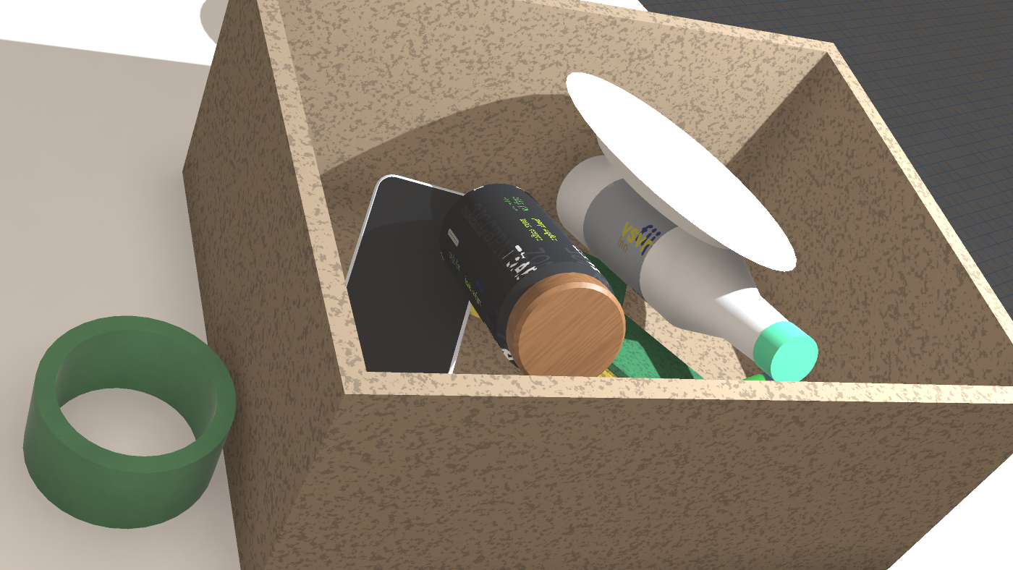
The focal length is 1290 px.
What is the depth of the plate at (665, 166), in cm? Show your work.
Actual size ≈ 16.6 cm
Opposite edges: (566, 83), (790, 270)
Size in the image = √((790 - 566)² + (270 - 83)²) = 292 px
Distance from the camera = focal length × actual size / size in the image = 1290 × 16.6 / 292 = 73.3 cm
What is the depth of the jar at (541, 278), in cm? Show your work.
Actual size ≈ 5.9 cm
Opposite edges: (481, 318), (581, 252)
Size in the image = √((581 - 481)² + (318 - 252)²) = 120 px
Distance from the camera = focal length × actual size / size in the image = 1290 × 5.9 / 120 = 63.4 cm
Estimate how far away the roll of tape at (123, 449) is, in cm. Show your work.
Actual size ≈ 10.5 cm
Opposite edges: (108, 527), (150, 318)
Size in the image = √((150 - 108)² + (527 - 318)²) = 213 px
Distance from the camera = focal length × actual size / size in the image = 1290 × 10.5 / 213 = 63.6 cm
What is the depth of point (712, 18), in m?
3.018
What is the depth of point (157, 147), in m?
0.807
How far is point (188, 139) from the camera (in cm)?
82.2
